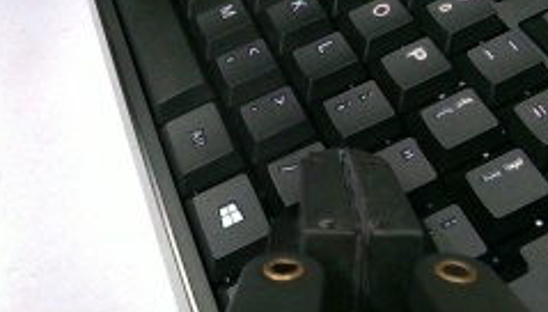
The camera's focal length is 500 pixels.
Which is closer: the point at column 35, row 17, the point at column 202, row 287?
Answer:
the point at column 202, row 287
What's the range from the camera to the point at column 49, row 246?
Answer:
140 millimeters
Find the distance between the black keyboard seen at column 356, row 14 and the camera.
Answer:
136 millimeters
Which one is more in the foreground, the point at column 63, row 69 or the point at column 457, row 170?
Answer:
the point at column 457, row 170
